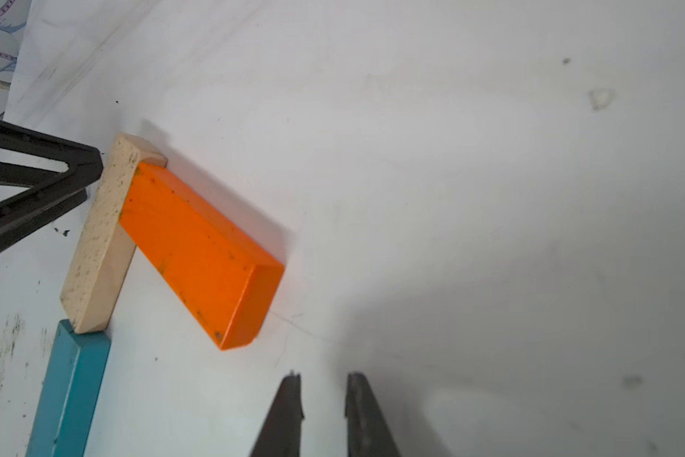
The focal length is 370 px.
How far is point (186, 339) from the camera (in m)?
0.14
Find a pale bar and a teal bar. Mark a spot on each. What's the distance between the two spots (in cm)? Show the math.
Pale bar: pixel (98, 236), depth ≈ 17.2 cm
Teal bar: pixel (62, 426), depth ≈ 16.8 cm
Difference across the image ≈ 8.1 cm
Depth difference = 17.2 - 16.8 = 0.4 cm
Straight-line distance = sqrt(difference across the image^2 + depth difference^2) = sqrt(8.1^2 + 0.4^2) = 8.1 cm
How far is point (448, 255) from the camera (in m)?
0.09
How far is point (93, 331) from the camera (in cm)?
18.0
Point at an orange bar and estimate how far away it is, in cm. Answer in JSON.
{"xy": [197, 253], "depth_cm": 12.5}
